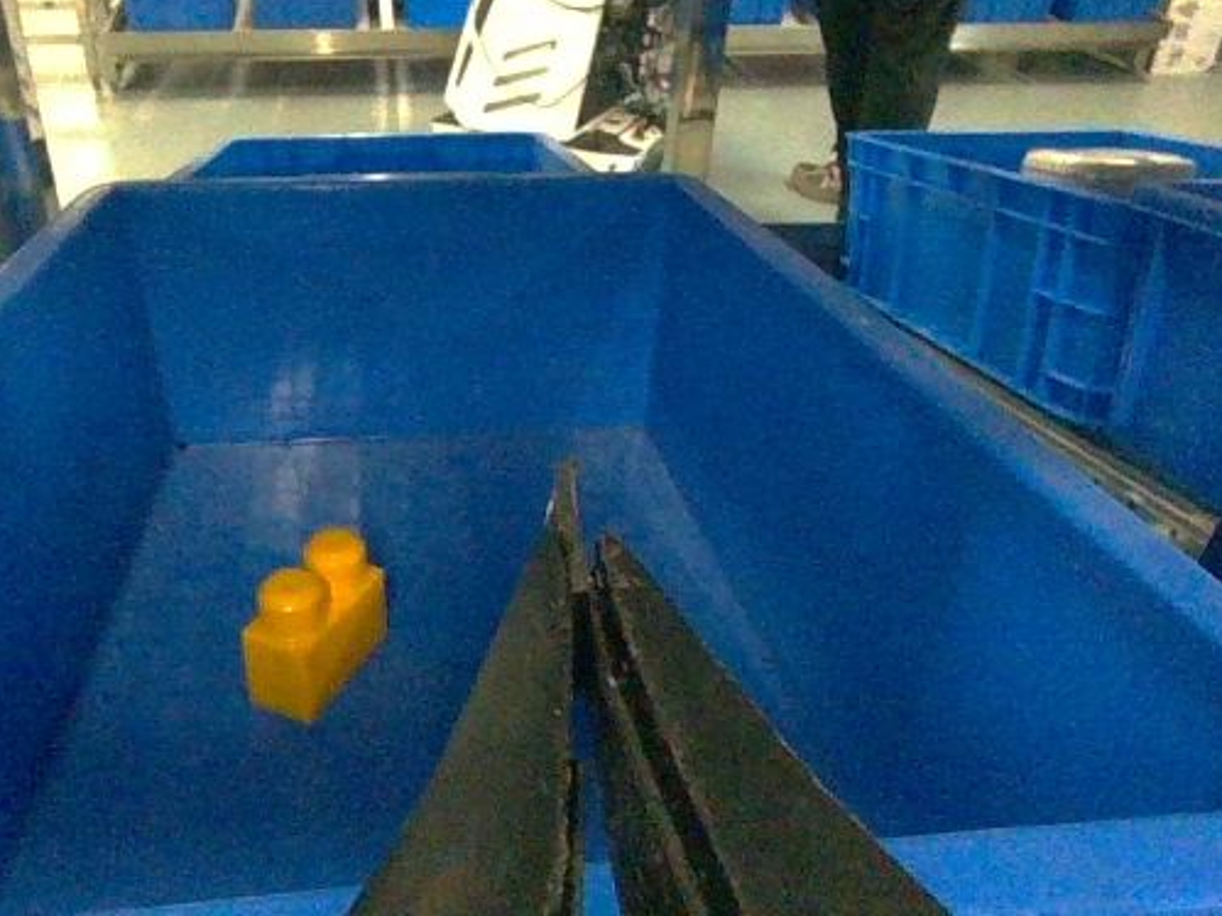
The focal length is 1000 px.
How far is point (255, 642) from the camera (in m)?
0.40
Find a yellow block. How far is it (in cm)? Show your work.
Pixel: (317, 628)
Edges: (251, 697), (366, 560)
Size in the image = sqrt((366 - 251)**2 + (697 - 560)**2) = 179 px
Physical size ~ 7.4 cm
Depth = focal length * physical size / size in the image = 1000 * 7.4 / 179 = 41.3 cm
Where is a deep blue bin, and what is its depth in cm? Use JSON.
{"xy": [1002, 265], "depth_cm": 77.4}
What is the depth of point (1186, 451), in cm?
60.9
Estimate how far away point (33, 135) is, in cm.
92.4
